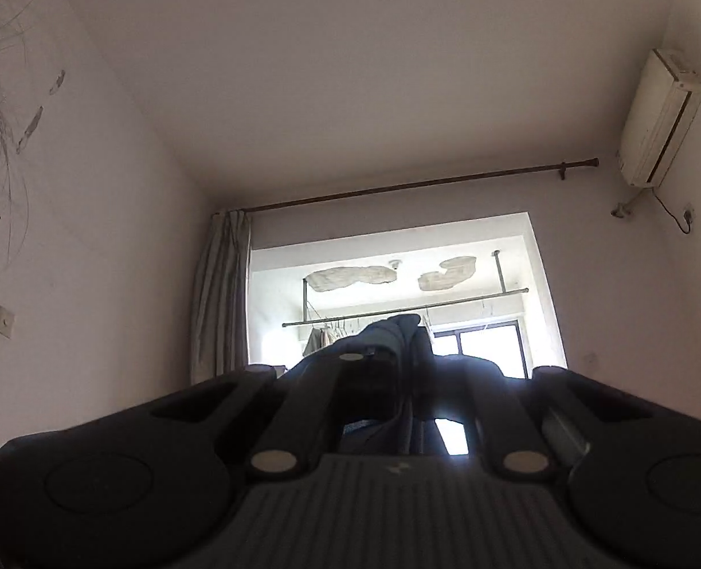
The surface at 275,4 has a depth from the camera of 1.43 m.
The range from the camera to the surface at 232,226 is 2.56 m.
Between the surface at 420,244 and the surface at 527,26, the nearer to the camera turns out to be the surface at 527,26.
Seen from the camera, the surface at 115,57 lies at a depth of 1.57 m.
